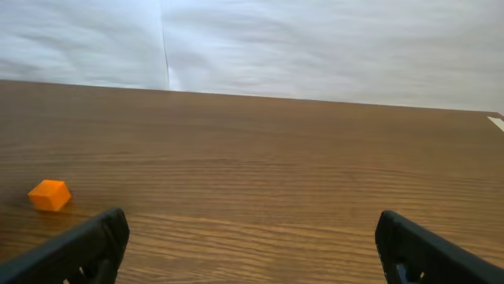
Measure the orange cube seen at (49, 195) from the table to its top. 23 millimeters
